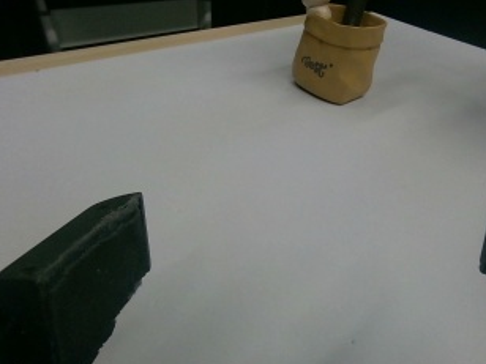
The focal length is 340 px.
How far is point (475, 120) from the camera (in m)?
0.365
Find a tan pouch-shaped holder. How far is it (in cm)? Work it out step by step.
Pixel: (340, 60)
Endpoints: (298, 43), (373, 63)
Apparent span = √((373 − 298)² + (63 − 43)²) = 78 px
Actual span ≈ 7.7 cm
Depth = focal length × actual span ÷ apparent span = 340 × 7.7 ÷ 78 = 33.6 cm
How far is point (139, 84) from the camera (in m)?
0.338
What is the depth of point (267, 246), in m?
0.204
